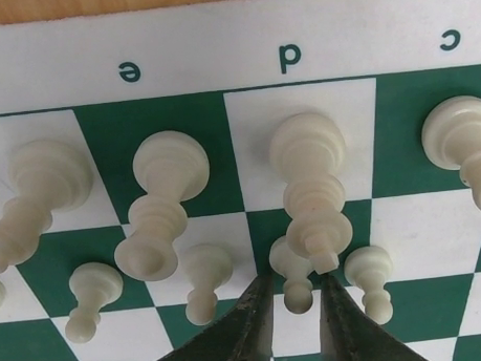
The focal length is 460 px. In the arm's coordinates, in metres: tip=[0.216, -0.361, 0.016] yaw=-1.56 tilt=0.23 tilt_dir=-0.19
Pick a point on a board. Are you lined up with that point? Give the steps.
Board: at (208, 70)
Where the gripper would land: (296, 279)
Error right in the image ≈ -0.021 m
Error up in the image ≈ 0.069 m
Image right, in the arm's axes = (cos(yaw), sin(yaw)) = (cos(-1.56), sin(-1.56)) = (0.011, -1.000)
Image up, in the arm's axes = (-sin(yaw), cos(yaw)) = (1.000, 0.011)
Move = error right × image right + error up × image up = -0.021 × (0.011, -1.000) + 0.069 × (1.000, 0.011) = (0.069, 0.022) m
Target = tip + move = (0.216, -0.361) + (0.069, 0.022) = (0.285, -0.339) m
Length of the move = √(0.069² + 0.022²) = 0.072 m
Lined up (within 0.02 m)? 0.072 ≥ 0.02, so no
